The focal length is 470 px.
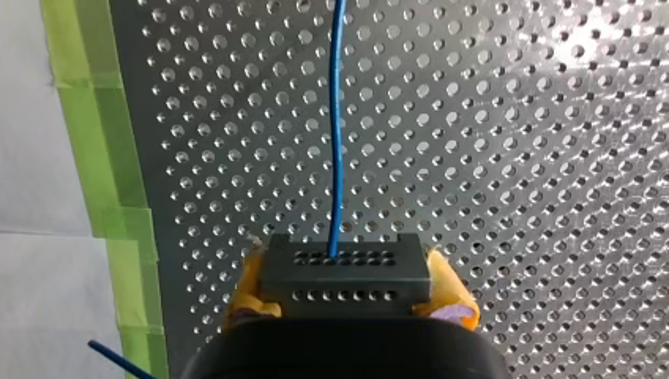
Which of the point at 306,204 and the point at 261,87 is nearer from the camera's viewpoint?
the point at 261,87

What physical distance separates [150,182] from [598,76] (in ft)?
1.079

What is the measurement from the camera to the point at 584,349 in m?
0.386

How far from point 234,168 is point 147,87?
83mm

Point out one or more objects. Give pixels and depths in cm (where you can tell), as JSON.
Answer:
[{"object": "blue cable", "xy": [338, 142]}, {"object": "black connector", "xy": [344, 267], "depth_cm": 12.0}]

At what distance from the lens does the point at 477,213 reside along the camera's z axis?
1.166 feet

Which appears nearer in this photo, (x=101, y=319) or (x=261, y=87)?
(x=261, y=87)

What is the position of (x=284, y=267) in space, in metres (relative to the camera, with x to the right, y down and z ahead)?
(-0.013, 0.017, 0.121)

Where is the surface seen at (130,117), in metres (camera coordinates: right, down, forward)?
(-0.152, -0.063, 0.351)

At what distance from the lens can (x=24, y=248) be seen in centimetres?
39.6

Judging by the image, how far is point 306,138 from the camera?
1.135ft

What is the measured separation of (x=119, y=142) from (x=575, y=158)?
0.333 m

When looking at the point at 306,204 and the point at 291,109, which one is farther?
the point at 306,204

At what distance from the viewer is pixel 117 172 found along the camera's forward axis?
366mm

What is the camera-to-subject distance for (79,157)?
1.194 feet

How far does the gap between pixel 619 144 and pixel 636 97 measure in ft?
0.108

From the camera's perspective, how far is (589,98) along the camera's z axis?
327 mm

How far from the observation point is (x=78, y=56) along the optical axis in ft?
1.115
